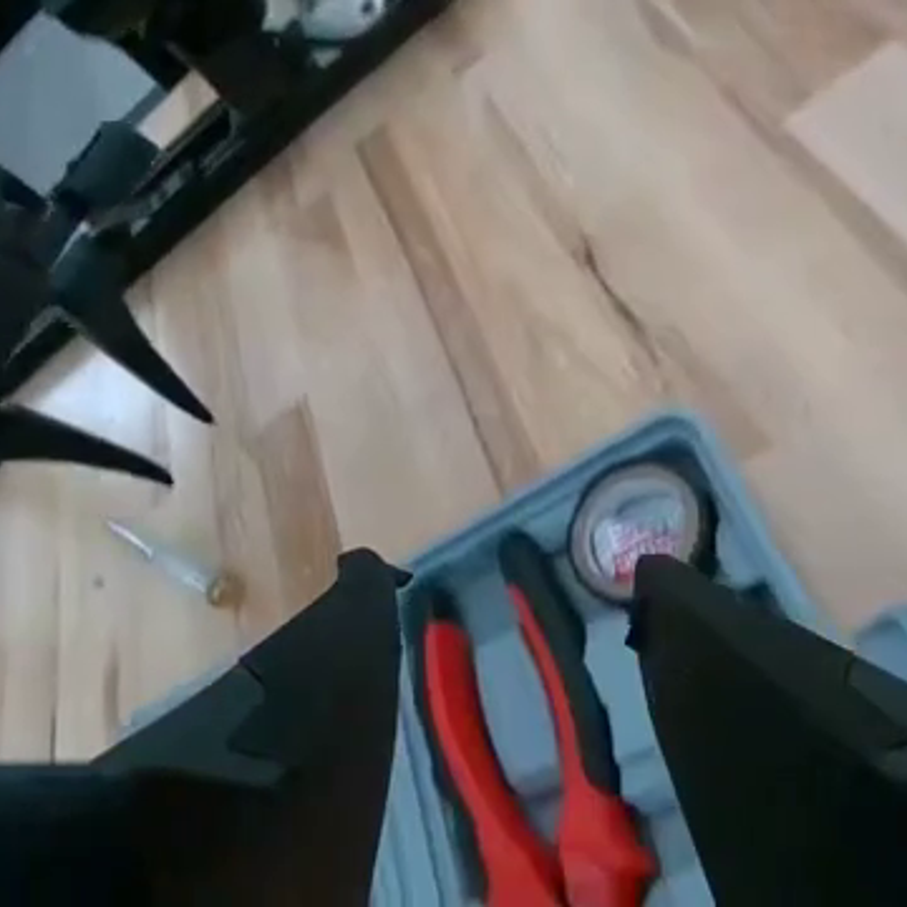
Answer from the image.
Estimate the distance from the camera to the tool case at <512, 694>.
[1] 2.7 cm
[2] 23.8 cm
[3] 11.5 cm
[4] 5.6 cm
[2] 23.8 cm
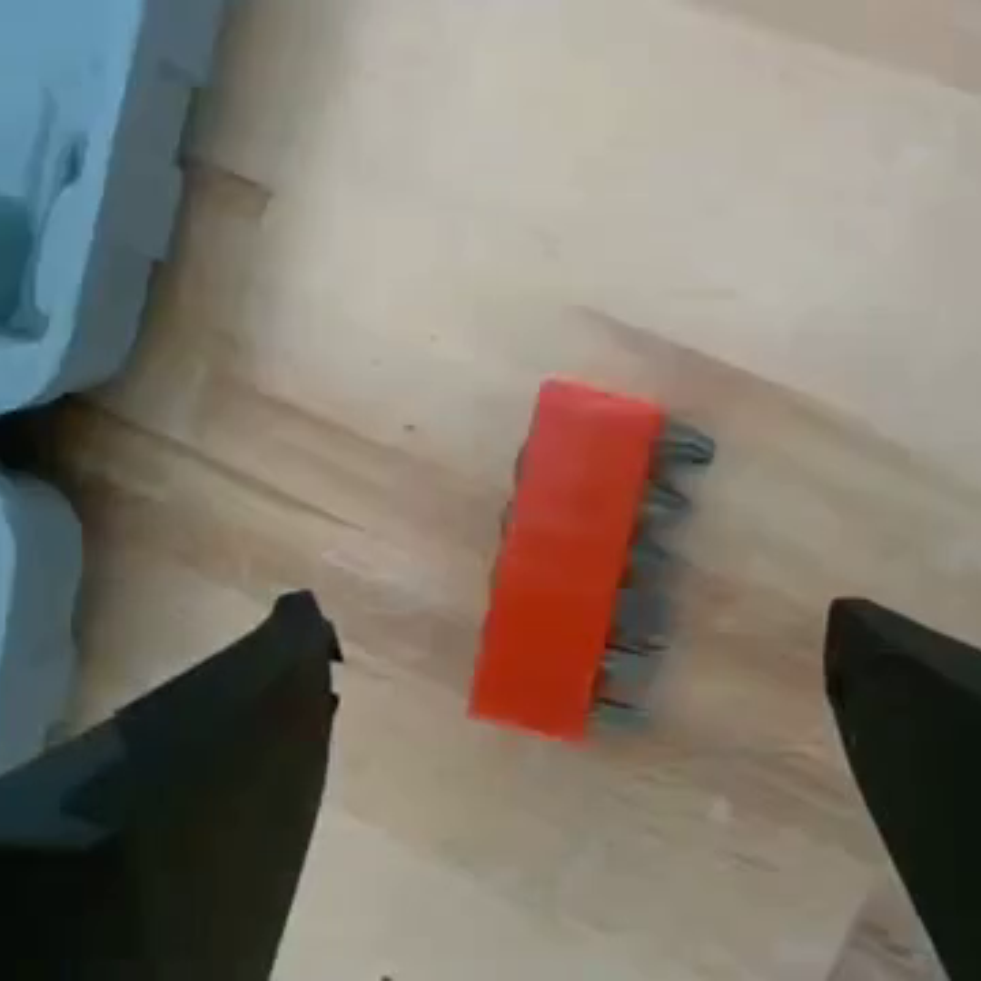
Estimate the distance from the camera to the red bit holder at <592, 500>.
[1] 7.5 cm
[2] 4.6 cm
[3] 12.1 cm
[3] 12.1 cm
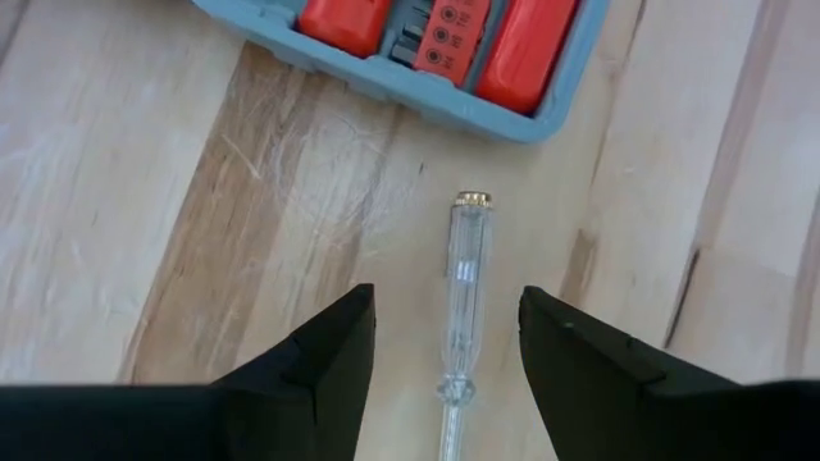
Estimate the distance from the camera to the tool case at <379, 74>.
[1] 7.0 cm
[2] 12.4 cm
[2] 12.4 cm
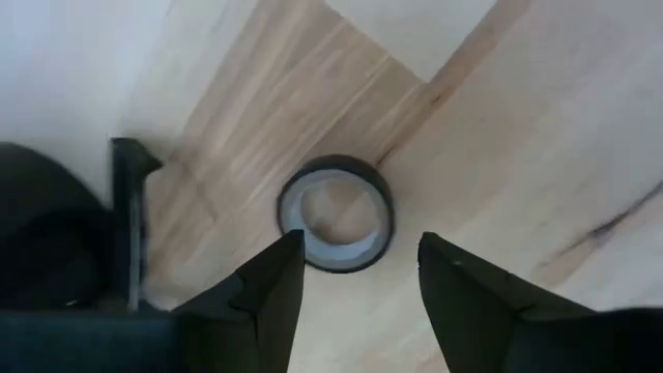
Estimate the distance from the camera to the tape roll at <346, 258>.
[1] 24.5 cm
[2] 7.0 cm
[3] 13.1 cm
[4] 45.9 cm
[3] 13.1 cm
